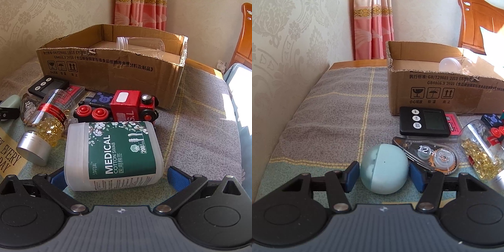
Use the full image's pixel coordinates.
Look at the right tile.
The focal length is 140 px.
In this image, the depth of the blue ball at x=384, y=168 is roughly 13.2 cm.
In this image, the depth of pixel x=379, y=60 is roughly 43.2 cm.
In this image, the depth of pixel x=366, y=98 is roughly 26.7 cm.
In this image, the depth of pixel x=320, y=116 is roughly 22.7 cm.
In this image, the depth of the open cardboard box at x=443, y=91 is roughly 19.4 cm.
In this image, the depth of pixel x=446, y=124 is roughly 18.5 cm.
